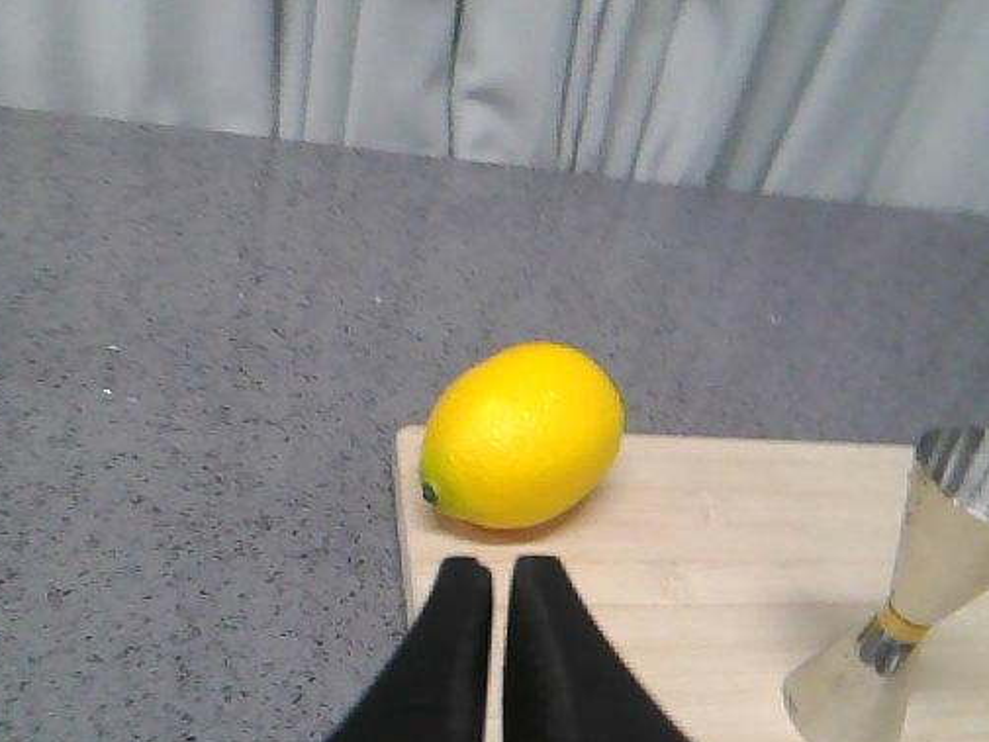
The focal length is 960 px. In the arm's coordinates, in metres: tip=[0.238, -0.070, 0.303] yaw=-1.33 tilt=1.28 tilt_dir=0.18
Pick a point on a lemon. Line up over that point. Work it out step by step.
Lemon: pixel (523, 437)
Going straight down, the gripper lands: below the image
Gap right in the image ≈ 0.039 m
Gap up in the image ≈ 0.182 m
Image right, in the arm's axes = (cos(yaw), sin(yaw)) = (cos(-1.33), sin(-1.33)) = (0.238, -0.971)
Image up, in the arm's axes = (-sin(yaw), cos(yaw)) = (0.971, 0.238)
Move = gap right · image right + gap up · image up = 0.039 · (0.238, -0.971) + 0.182 · (0.971, 0.238) = (0.186, 0.005) m
Target = tip + move = (0.238, -0.070) + (0.186, 0.005) = (0.424, -0.065) m
Length of the move = √(0.186² + 0.005²) = 0.186 m
Lined up already (within 0.02 m)? 0.186 ≥ 0.02, so no
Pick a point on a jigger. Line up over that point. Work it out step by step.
Jigger: pixel (988, 508)
Going straight down, the gripper lands: below the image
Gap right in the image ≈ 0.166 m
Gap up in the image ≈ 0.128 m
Image right, in the arm's axes = (cos(yaw), sin(yaw)) = (cos(-1.33), sin(-1.33)) = (0.238, -0.971)
Image up, in the arm's axes = (-sin(yaw), cos(yaw)) = (0.971, 0.238)
Move = gap right · image right + gap up · image up = 0.166 · (0.238, -0.971) + 0.128 · (0.971, 0.238) = (0.164, -0.131) m
Target = tip + move = (0.238, -0.070) + (0.164, -0.131) = (0.402, -0.201) m
Length of the move = √(0.164² + (-0.131)²) = 0.210 m
Lined up already (within 0.02 m)? 0.210 ≥ 0.02, so no
